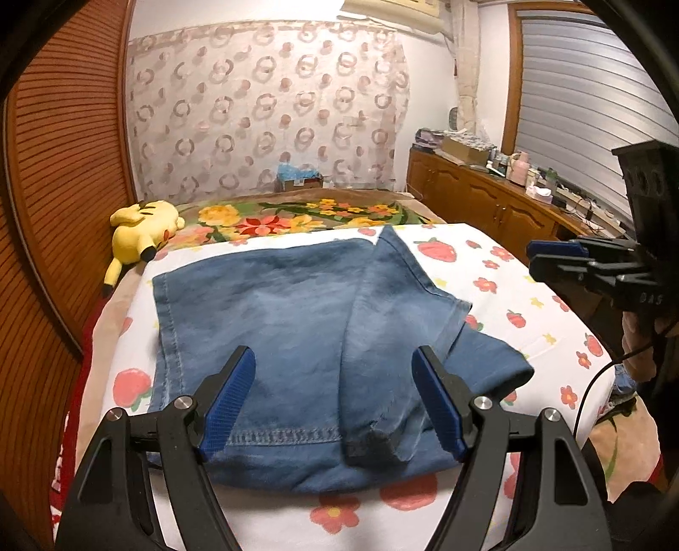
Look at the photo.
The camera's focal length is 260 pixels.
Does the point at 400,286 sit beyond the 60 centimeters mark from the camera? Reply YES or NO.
NO
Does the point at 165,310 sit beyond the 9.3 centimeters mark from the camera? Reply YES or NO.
YES
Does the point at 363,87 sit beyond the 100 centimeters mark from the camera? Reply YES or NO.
YES
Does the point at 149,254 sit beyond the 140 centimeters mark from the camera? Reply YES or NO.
NO
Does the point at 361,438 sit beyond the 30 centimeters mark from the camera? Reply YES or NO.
NO
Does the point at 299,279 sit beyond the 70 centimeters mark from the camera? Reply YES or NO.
NO
